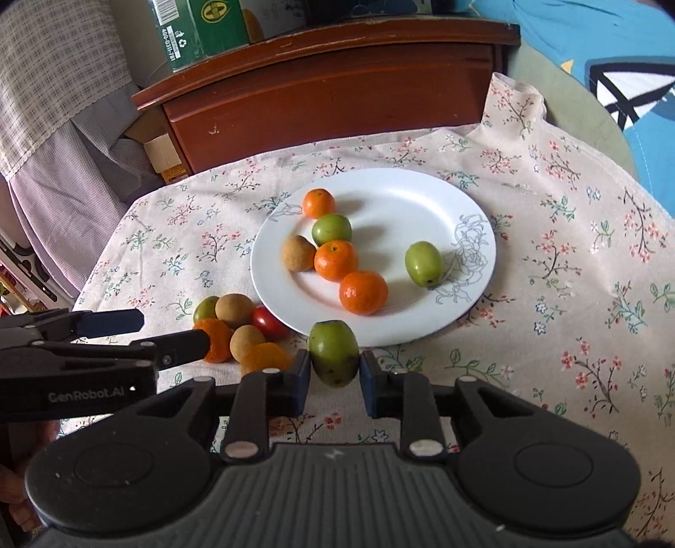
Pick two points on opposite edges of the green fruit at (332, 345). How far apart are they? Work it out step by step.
True span ~ 3.1 cm
Edge pixels: (326, 321), (343, 386)
Span in pixels = sqrt((343 - 326)**2 + (386 - 321)**2) = 67 px
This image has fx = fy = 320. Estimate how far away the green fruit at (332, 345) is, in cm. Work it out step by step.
Distance from the camera = focal length * true span / span in pixels = 320 * 3.1 / 67 = 14.8 cm
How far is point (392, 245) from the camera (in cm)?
25.6
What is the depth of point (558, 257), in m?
0.220
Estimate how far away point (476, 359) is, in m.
0.182
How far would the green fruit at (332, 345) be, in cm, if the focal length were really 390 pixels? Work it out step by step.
Distance from the camera = focal length * true span / span in pixels = 390 * 3.1 / 67 = 18.0 cm
